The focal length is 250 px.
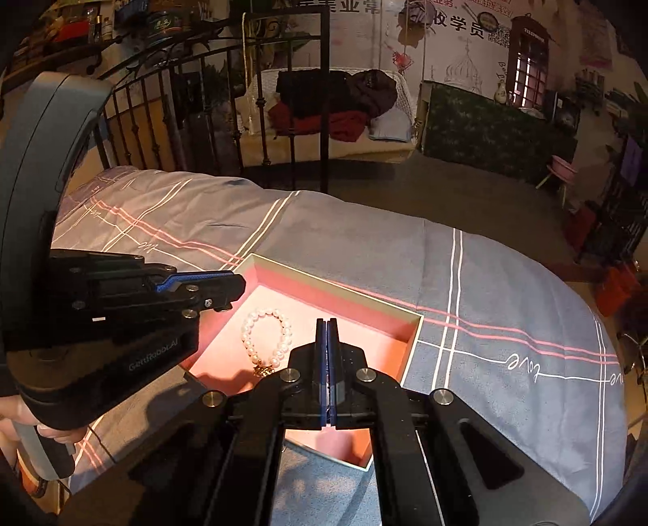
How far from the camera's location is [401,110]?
1339 mm

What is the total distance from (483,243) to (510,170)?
239.9 cm

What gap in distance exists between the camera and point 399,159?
4.307ft

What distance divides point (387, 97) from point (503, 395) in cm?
170.5

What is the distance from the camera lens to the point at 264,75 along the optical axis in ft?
4.62

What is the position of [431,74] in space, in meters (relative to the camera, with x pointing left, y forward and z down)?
(-1.081, 1.779, -1.852)

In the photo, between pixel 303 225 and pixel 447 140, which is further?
pixel 447 140

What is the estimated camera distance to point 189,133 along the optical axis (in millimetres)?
1145

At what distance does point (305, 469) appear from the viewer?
154 mm

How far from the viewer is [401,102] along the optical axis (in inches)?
54.36

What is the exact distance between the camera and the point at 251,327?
262 mm

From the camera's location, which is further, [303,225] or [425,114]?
[425,114]

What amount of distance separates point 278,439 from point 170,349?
1.97 inches

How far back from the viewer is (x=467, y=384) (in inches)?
7.95

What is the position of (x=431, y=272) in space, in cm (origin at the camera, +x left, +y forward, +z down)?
(-14.9, 32.0, 1.5)

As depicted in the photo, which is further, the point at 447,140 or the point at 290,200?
the point at 447,140

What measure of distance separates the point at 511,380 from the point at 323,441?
0.693 feet
